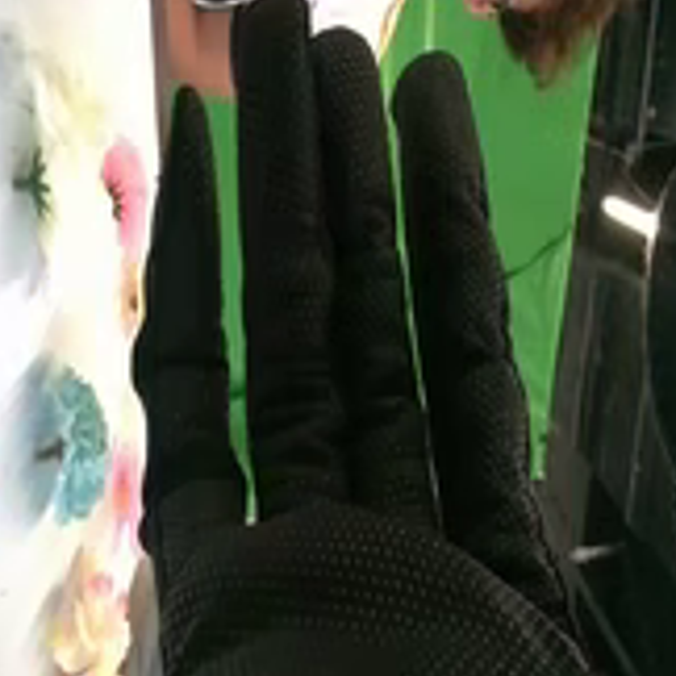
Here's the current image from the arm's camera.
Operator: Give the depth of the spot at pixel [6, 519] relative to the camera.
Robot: Depth: 21.0 cm.
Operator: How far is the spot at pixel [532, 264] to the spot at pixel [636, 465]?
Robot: Roughly 159.1 cm in a straight line.
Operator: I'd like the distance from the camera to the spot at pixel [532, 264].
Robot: 161.9 cm or so.
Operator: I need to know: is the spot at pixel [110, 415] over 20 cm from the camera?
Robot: yes
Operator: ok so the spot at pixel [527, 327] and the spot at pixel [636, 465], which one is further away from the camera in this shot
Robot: My answer is the spot at pixel [636, 465].
